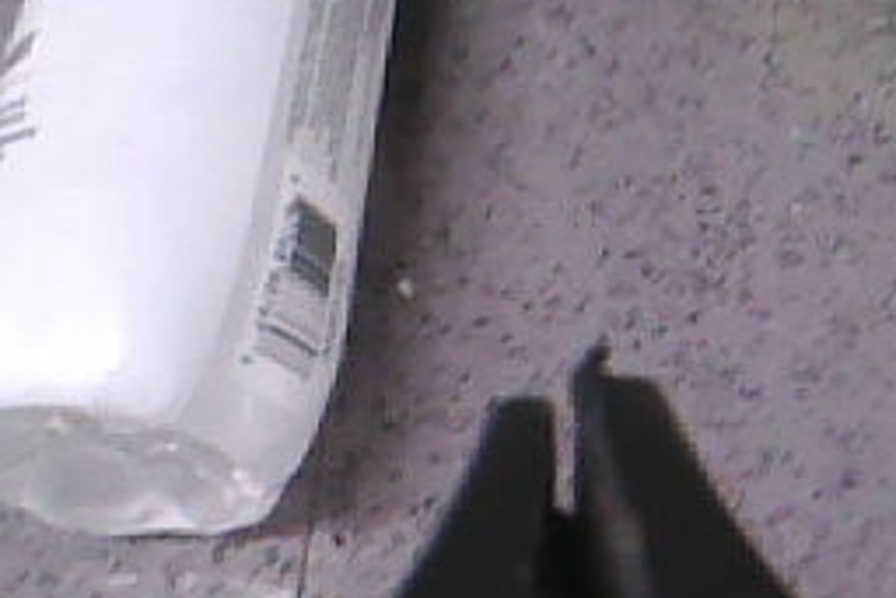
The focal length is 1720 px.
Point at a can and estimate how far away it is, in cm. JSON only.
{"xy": [141, 281], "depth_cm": 28.1}
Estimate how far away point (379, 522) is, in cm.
32.2
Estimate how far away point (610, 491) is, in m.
0.096
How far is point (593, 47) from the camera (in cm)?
38.8
